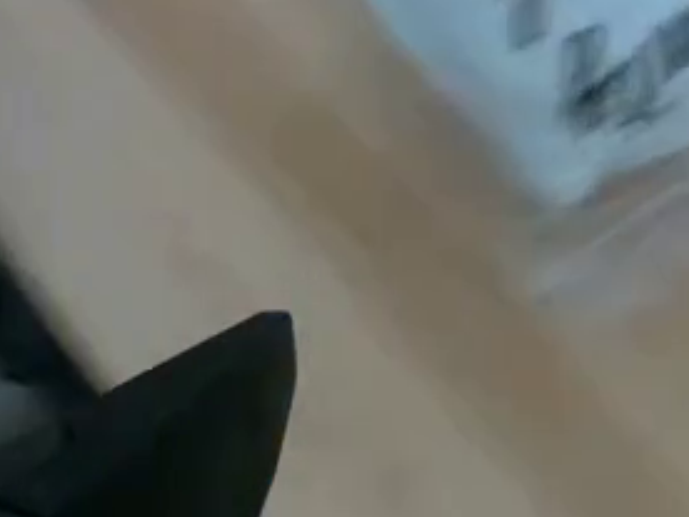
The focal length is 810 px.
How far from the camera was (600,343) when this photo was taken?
0.157 m

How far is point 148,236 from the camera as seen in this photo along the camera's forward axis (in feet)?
0.690

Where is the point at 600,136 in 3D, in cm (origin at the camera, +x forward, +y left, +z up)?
(13.9, -4.5, 2.2)

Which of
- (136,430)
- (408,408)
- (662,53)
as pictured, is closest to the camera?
(136,430)

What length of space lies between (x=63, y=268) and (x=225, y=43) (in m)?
0.074

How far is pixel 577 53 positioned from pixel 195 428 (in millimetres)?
88

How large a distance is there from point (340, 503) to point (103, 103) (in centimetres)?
11.2

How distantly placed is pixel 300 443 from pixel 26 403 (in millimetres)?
79

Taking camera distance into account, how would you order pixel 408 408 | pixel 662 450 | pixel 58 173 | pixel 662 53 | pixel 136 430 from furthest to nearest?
pixel 58 173 → pixel 408 408 → pixel 662 450 → pixel 662 53 → pixel 136 430

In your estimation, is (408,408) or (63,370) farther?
(63,370)

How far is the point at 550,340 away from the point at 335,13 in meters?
0.084

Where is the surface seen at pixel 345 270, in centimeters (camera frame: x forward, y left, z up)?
(18.4, -0.1, -0.3)

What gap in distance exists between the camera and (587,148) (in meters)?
0.141

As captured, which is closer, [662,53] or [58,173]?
[662,53]

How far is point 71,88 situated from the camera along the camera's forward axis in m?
0.218

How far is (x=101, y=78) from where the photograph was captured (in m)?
0.212

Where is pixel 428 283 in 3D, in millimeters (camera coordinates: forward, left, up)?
(175, -18, -5)

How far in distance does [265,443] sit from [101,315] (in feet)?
0.426

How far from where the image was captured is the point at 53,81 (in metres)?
0.220

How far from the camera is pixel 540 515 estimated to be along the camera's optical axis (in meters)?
0.168

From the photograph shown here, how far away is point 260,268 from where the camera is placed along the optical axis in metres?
0.195

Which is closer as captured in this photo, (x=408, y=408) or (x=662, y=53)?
(x=662, y=53)

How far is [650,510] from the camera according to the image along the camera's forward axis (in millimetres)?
156
